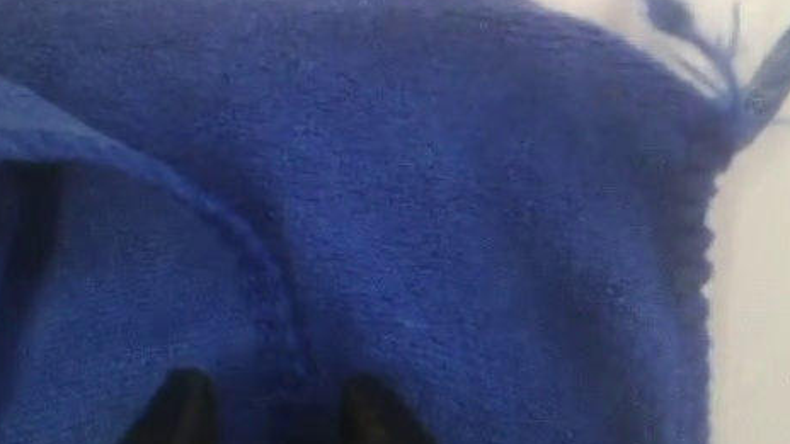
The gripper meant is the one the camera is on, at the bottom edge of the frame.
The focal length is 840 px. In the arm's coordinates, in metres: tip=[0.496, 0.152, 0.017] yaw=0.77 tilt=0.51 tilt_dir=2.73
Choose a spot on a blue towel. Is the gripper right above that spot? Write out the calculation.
Blue towel: pixel (34, 186)
Where the gripper would land: (269, 435)
Error right in the image ≈ -0.037 m
Error up in the image ≈ 0.036 m
Image right, in the arm's axes = (cos(yaw), sin(yaw)) = (cos(0.77), sin(0.77)) = (0.718, 0.696)
Image up, in the arm's axes = (-sin(yaw), cos(yaw)) = (-0.696, 0.718)
Move = error right × image right + error up × image up = -0.037 × (0.718, 0.696) + 0.036 × (-0.696, 0.718) = (-0.052, 0.000) m
Target = tip + move = (0.496, 0.152) + (-0.052, 0.000) = (0.444, 0.152) m
Distance to move = √((-0.052)² + 0.000²) = 0.052 m
Lined up (within 0.02 m)? 0.052 ≥ 0.02, so no
